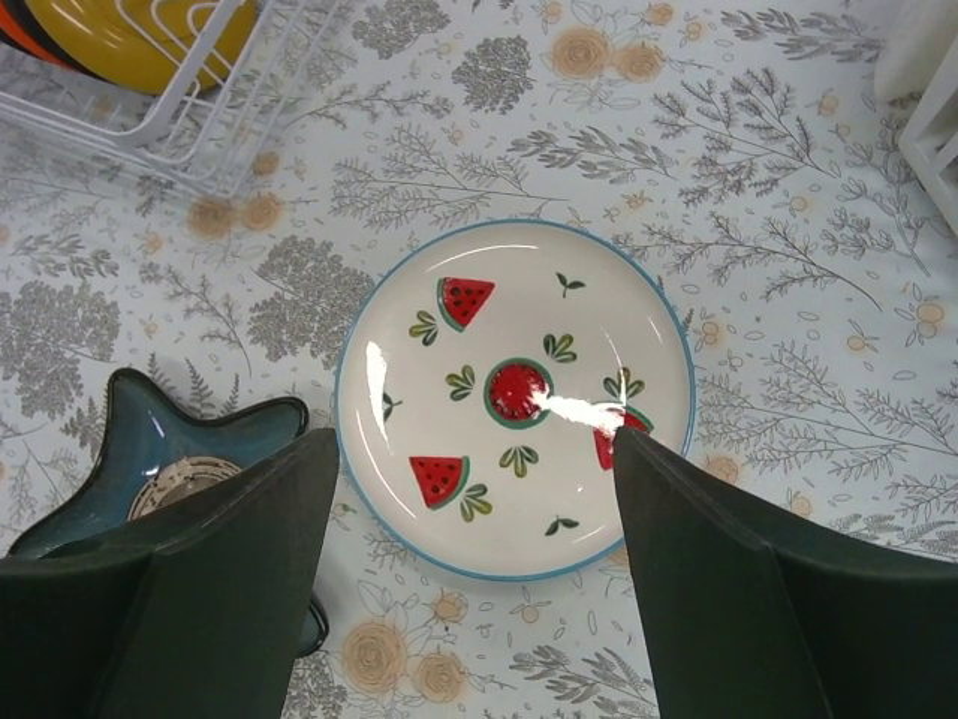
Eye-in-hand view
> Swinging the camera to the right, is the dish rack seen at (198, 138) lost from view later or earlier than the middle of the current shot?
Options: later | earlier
earlier
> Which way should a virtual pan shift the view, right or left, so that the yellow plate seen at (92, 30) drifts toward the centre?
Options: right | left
left
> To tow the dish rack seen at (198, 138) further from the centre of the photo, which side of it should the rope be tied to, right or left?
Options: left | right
left
